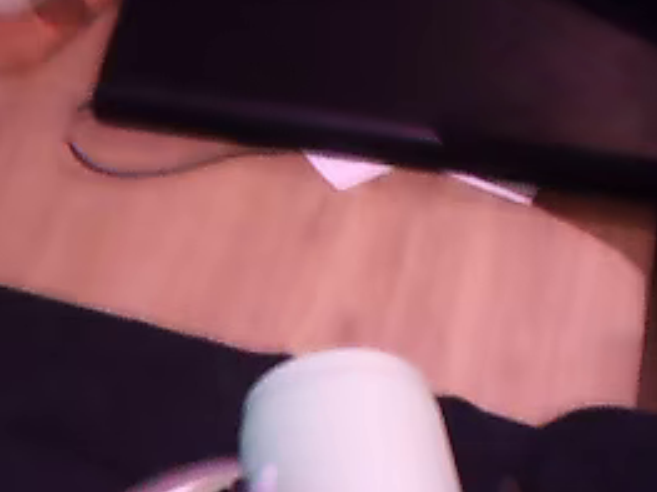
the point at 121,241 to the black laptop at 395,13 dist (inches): 5.3
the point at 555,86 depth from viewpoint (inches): 15.7
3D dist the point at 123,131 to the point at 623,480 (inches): 8.0
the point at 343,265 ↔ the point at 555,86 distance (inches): 4.1
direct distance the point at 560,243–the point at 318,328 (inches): 3.6
